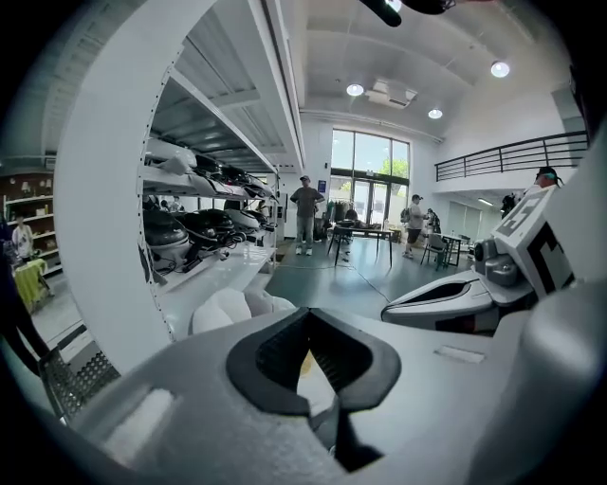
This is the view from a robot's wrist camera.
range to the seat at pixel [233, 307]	0.73 meters.
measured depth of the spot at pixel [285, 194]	4.70 meters.
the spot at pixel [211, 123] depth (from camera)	0.64 meters.
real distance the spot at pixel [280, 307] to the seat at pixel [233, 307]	0.38 meters.
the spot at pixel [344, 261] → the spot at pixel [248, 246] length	1.88 meters.
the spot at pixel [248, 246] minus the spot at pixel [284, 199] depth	-2.49 meters.
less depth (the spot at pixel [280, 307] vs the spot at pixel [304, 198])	The spot at pixel [280, 307].
